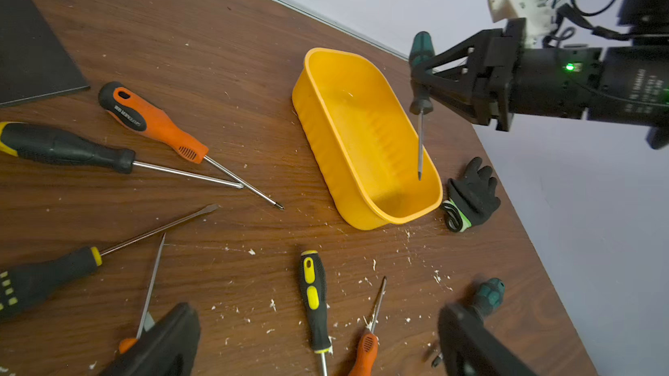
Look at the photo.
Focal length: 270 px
<question>Is the orange screwdriver seen at (132,110) inside 110 mm of the manipulator's finger tips?</question>
<answer>no</answer>
<question>Would you need to slide right to line up with the black-handled screwdriver seen at (43,144)?</question>
<answer>no</answer>
<question>camera to the black-handled screwdriver seen at (43,144) distance pls</question>
<answer>The photo places the black-handled screwdriver seen at (43,144) at a depth of 201 mm.</answer>
